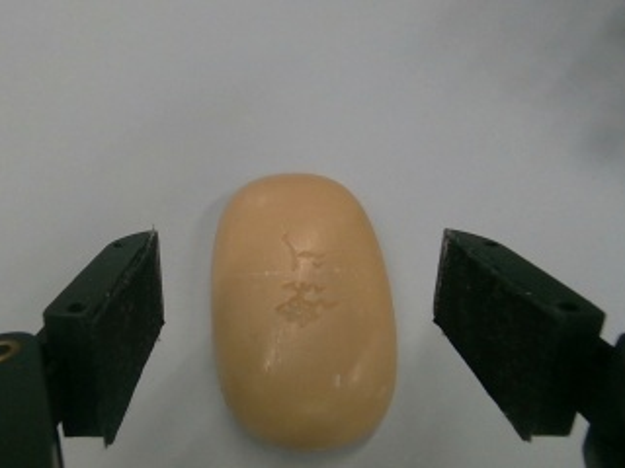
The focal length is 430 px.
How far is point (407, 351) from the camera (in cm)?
14.4
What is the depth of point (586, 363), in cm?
6.6
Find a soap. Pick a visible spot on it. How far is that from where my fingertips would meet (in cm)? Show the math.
Where the fingertips would meet: at (292, 262), depth ≈ 11.4 cm
Soap: at (303, 307), depth ≈ 12.5 cm
Ahead = object depth - fingertip depth = 12.5 - 11.4 = 1.1 cm
Right of the fingertips ≈ 0.4 cm
Down from the fingertips ≈ 1.4 cm
Total distance = √(ahead² + right² + down²) = √(1.1² + 0.4² + 1.4²) = 1.8 cm
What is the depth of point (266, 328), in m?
0.123
